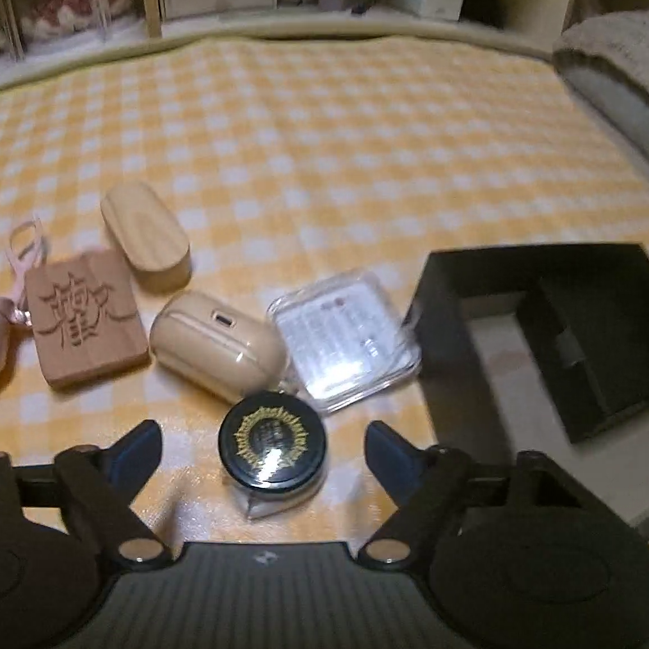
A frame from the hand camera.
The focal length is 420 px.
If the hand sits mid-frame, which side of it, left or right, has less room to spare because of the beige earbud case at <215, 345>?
left
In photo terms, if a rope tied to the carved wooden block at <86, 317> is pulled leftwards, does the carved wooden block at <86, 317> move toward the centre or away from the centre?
away from the centre
